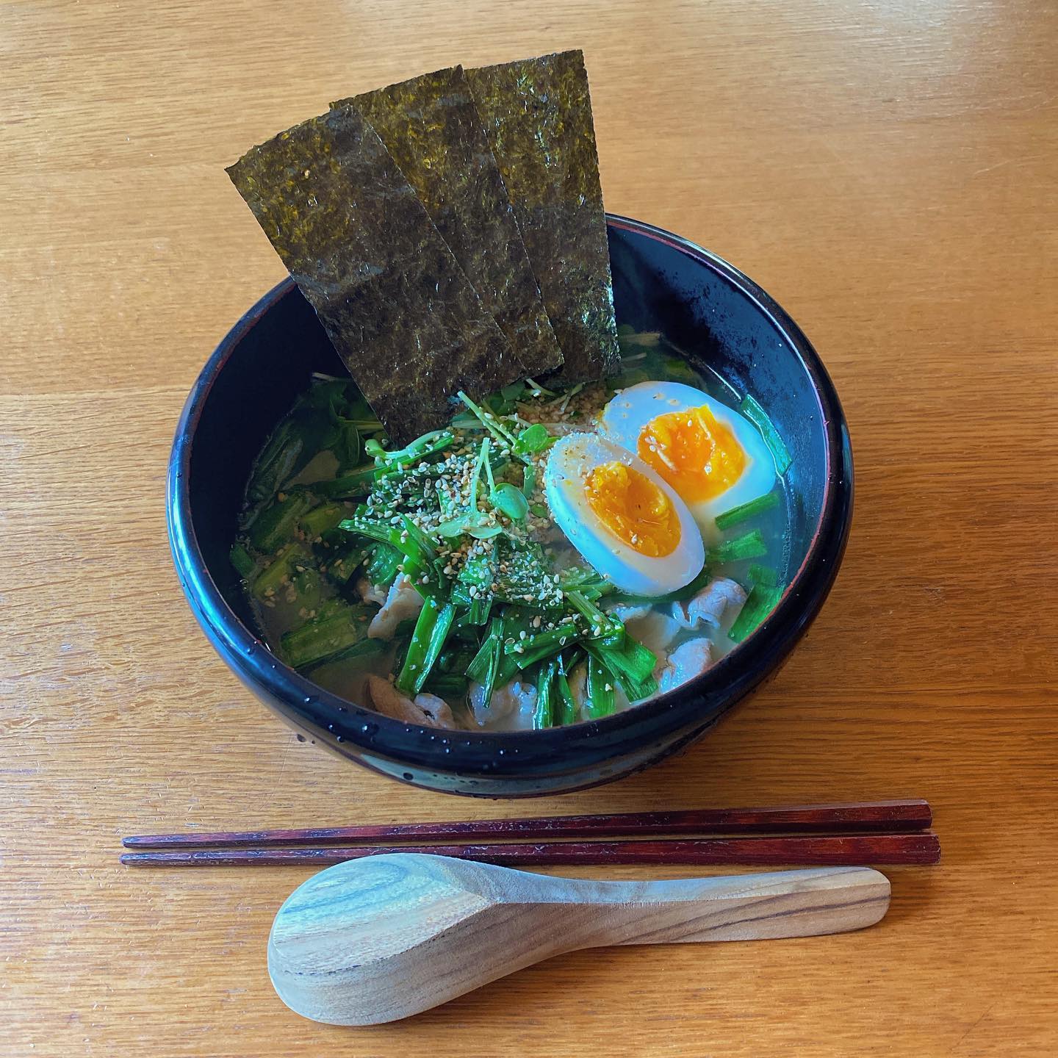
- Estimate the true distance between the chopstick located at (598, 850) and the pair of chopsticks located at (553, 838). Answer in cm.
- 1.3 cm.
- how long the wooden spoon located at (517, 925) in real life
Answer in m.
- 0.162 m.
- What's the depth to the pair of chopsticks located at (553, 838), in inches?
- 15.8 in.
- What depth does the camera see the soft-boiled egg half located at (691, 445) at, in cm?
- 44.6 cm.
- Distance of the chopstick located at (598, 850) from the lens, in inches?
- 15.6 in.
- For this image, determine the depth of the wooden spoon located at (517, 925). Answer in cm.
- 37.1 cm.
